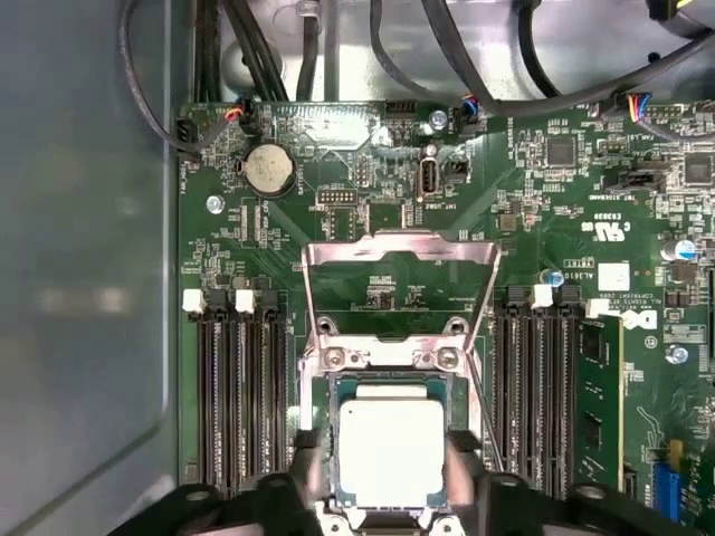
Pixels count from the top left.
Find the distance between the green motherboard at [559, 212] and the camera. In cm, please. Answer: 18.6 centimetres
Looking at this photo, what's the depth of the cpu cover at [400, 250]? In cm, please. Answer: 18.9 centimetres
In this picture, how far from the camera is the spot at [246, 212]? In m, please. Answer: 0.188 metres
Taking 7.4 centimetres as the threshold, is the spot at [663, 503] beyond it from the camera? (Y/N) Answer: Y
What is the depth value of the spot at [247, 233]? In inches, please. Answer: 7.4 inches
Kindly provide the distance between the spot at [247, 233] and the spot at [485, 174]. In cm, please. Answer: 10.4 centimetres
